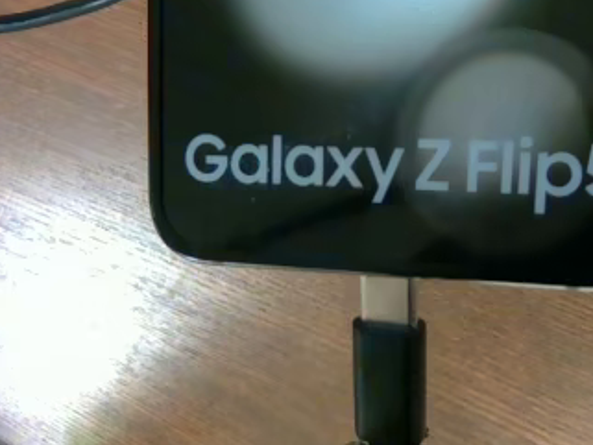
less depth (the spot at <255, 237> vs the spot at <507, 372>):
The spot at <255, 237>
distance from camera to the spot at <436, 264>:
0.076 m
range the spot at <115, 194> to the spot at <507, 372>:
0.194 m
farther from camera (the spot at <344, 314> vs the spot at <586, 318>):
The spot at <344, 314>
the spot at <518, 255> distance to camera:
0.073 m
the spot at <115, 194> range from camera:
0.298 m
